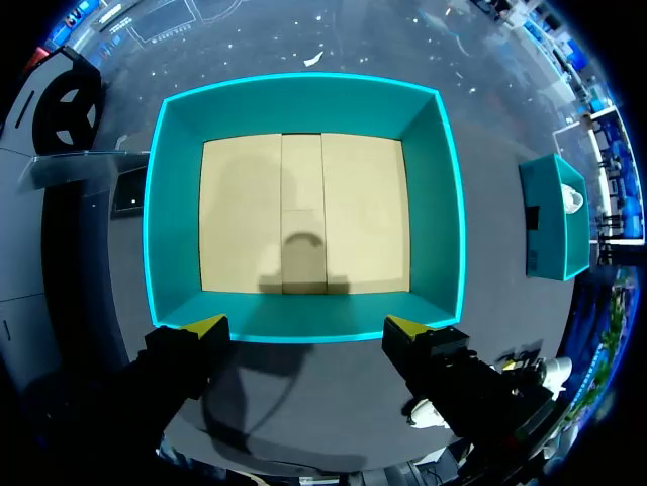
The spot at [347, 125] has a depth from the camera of 302 millimetres.
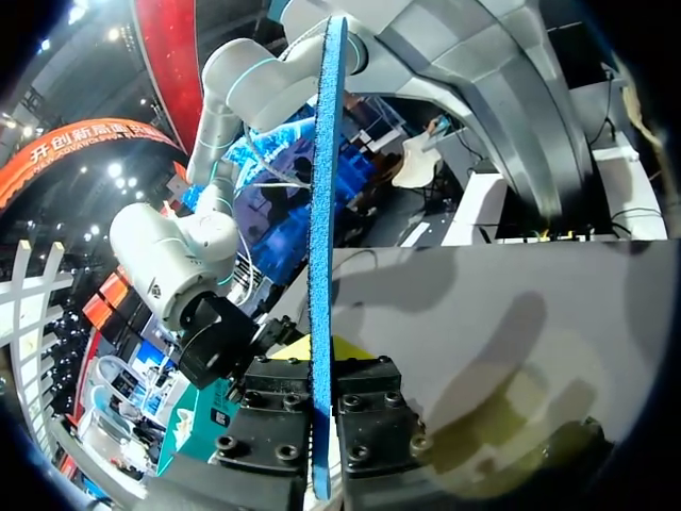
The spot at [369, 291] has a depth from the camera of 489 millimetres.
